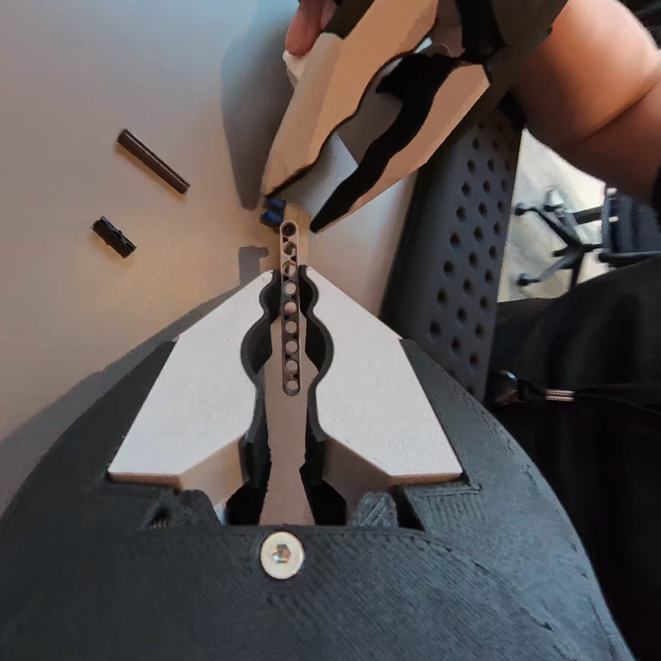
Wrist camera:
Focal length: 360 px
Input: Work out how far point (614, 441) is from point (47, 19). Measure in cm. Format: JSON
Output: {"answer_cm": 37}
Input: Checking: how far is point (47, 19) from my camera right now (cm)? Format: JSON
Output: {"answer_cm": 11}
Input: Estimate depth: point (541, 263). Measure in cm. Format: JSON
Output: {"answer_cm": 218}
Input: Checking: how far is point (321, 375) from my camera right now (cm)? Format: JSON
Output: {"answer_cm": 9}
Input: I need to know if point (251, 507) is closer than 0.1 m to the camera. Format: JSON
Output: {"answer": false}
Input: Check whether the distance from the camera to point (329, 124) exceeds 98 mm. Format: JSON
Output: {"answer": true}
